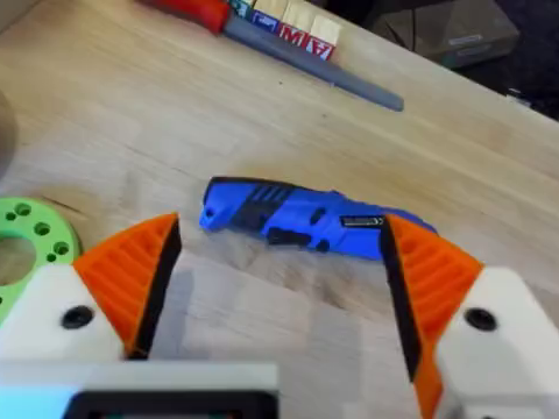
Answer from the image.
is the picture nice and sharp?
not really, it's a bit soft and grainy, though the main things are still easy to make out.

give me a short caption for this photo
gripper reaching over a blue utility knife

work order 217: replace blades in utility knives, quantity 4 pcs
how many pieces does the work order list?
the work order lists 4 pcs.

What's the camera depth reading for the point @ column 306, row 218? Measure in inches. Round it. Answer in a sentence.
The point @ column 306, row 218 sits 13 inches from the camera.

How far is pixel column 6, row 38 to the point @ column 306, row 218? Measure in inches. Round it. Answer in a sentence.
A straight line from pixel column 6, row 38 to the point @ column 306, row 218 would be 12 inches long.

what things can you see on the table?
a blue utility knife, a red-handled file-like tool, letter blocks, a green ring with holes

